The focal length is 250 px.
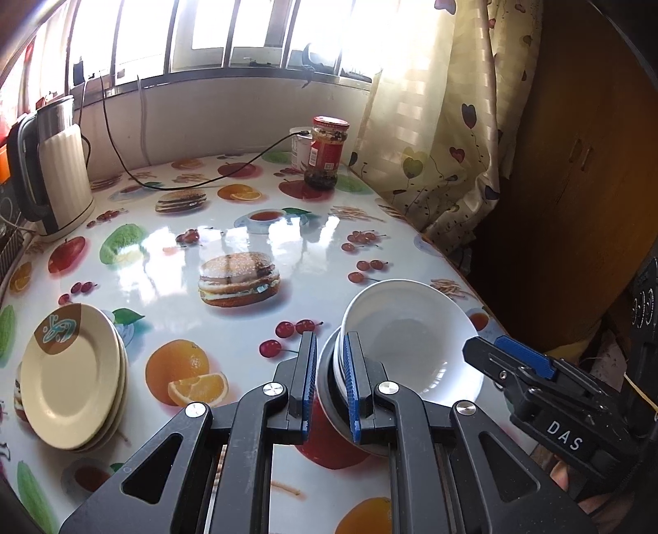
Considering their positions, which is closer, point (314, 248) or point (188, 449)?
point (188, 449)

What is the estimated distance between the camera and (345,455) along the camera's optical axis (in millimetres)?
166

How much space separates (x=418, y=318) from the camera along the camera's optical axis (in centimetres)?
17.2

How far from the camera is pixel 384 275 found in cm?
32.7

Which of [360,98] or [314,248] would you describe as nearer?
[314,248]

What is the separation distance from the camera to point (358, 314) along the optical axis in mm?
164

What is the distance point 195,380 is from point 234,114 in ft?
1.875

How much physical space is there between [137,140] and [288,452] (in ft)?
2.181

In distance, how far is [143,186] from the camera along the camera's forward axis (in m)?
0.390

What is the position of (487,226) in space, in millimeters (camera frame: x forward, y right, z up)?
(877, 659, 201)

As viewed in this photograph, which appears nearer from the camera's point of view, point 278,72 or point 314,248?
point 314,248

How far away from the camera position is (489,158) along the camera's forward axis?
46.1cm

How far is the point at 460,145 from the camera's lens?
55.9cm

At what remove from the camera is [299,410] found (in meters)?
0.071

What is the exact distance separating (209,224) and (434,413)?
358mm

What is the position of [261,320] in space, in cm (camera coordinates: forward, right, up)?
(24.5, -6.6, -4.5)

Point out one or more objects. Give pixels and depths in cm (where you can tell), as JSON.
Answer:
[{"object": "fruit-print table", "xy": [172, 287], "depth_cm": 24.7}, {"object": "curtain", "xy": [443, 135], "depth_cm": 55.4}, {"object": "white kettle", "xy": [58, 171]}, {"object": "jar", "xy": [326, 153], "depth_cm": 41.9}]

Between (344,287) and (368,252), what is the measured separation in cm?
8.2
